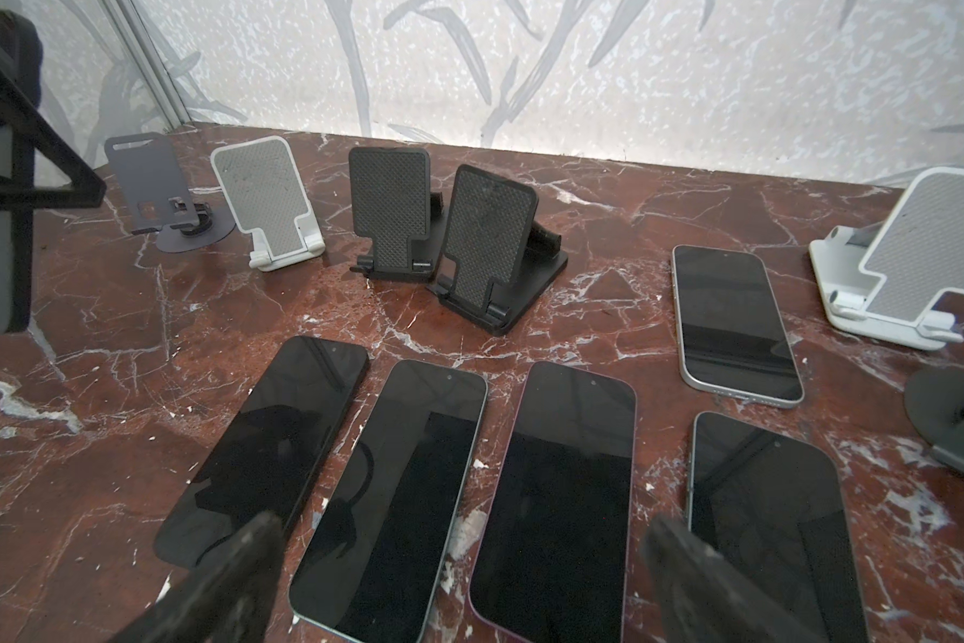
Measured left/right from the fingertips, the small stand at 509,257 sits 40 mm to the right.
The distance from the fingertips to the silver phone at 732,338 is 270 mm.
The approach-axis offset between the TCP and the small stand at 509,257 is 189 mm.
On the wrist cam picture, the small stand at 509,257 is away from where the fingers aim, vertically, by 9 mm up.
